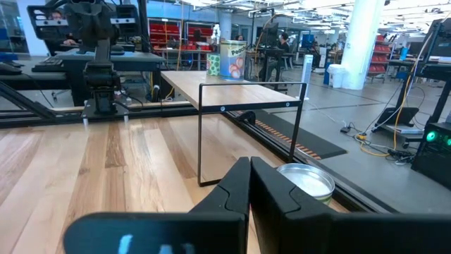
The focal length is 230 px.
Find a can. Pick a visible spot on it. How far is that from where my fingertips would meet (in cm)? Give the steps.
Where the fingertips would meet: pixel (249, 168), depth ≈ 10.9 cm
Can: pixel (232, 49), depth ≈ 55.9 cm
Forward = object depth - fingertip depth = 55.9 - 10.9 = 45.0 cm
Right of the fingertips ≈ 0.3 cm
Down from the fingertips ≈ -21.5 cm
Straight-line distance = √(forward² + right² + down²) = √(45.0² + 0.3² + (-21.5)²) = 49.9 cm
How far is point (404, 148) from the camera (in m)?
2.641
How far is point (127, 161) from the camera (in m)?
0.463
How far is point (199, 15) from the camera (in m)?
4.041
